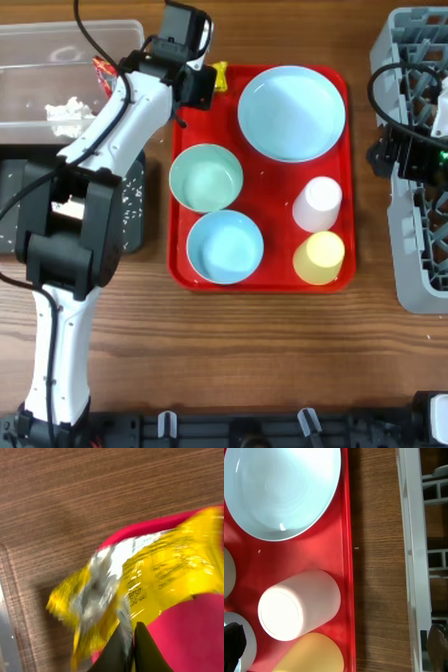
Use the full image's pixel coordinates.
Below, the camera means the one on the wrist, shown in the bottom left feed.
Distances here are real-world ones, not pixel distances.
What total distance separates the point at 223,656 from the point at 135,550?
0.326 ft

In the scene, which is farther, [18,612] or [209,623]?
[18,612]

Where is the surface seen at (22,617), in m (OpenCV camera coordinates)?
(-0.067, 0.043, 0.158)

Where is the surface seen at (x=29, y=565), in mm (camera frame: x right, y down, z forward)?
(-63, 5, 164)

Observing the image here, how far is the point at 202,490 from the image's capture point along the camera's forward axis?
0.151 m

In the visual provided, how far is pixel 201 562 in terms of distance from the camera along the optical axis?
0.118m

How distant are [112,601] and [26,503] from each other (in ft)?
0.365

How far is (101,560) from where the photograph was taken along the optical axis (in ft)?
0.429

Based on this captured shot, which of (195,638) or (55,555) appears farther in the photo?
(55,555)

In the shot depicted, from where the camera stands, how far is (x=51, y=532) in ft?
0.540

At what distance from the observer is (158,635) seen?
0.470 ft

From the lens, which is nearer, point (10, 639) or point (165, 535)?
point (165, 535)

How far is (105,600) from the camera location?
0.398 feet

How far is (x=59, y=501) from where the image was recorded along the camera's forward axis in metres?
0.167

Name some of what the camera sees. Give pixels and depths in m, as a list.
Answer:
- yellow wrapper (164, 572): 0.119 m

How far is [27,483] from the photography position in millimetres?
173

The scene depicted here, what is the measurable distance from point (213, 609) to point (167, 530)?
68mm

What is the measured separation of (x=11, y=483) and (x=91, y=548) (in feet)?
0.287
